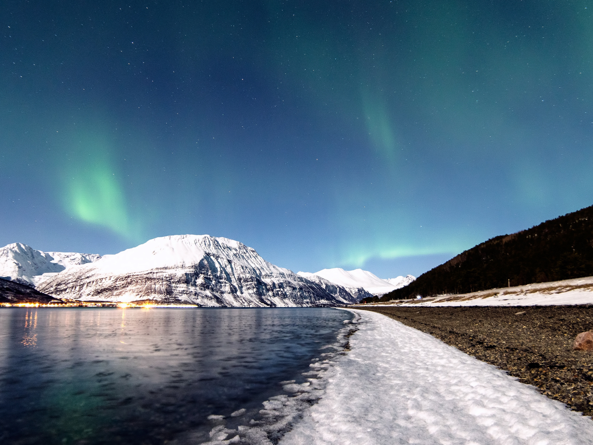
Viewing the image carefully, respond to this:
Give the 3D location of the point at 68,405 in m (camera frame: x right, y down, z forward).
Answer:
(-7.85, 6.37, 11.80)

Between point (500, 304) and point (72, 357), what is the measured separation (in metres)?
49.9

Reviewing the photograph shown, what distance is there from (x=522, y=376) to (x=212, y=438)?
36.2 feet

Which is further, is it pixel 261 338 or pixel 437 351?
pixel 261 338

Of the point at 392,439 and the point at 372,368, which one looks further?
the point at 372,368

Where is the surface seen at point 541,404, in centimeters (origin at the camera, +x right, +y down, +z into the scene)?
(678, 506, 846)

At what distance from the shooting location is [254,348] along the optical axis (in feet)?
82.8

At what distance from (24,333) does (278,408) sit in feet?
153

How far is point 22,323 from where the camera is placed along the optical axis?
68001 mm

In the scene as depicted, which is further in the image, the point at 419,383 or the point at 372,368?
the point at 372,368

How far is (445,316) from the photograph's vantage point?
44134 mm

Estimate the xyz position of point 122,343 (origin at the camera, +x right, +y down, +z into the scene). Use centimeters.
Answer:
(-1591, 1122, 3103)

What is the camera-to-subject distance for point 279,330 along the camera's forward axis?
44.5 metres

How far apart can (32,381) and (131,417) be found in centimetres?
890

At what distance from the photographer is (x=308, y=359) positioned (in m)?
19.4

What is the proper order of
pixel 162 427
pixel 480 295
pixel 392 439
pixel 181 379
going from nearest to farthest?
pixel 392 439 → pixel 162 427 → pixel 181 379 → pixel 480 295

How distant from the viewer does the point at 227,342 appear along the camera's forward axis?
1185 inches

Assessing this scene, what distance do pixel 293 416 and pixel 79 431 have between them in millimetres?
5895

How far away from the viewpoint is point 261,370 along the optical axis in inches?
656

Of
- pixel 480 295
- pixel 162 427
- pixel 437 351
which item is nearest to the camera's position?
pixel 162 427

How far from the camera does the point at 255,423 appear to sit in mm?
9298

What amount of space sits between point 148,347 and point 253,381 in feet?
55.2

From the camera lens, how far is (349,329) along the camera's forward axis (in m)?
39.8
